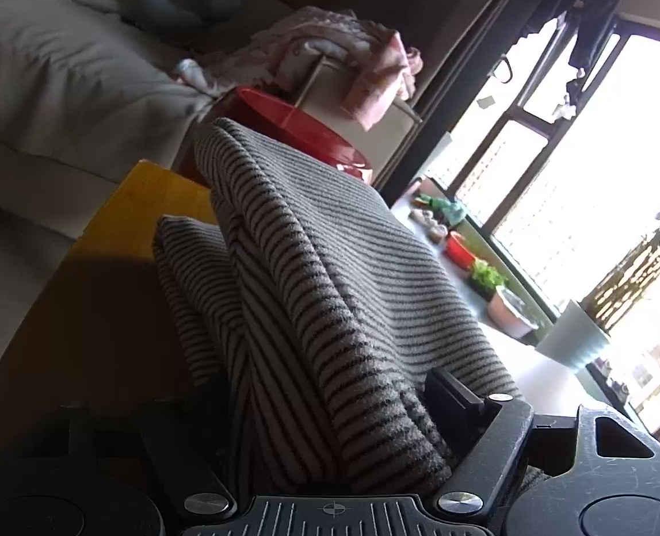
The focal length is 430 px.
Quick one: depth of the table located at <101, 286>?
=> 17.5cm
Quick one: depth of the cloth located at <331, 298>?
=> 11.1cm
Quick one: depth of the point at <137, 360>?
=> 15.7cm
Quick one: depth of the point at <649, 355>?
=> 172.4cm
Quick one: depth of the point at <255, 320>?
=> 11.8cm
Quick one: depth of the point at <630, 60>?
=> 227.6cm
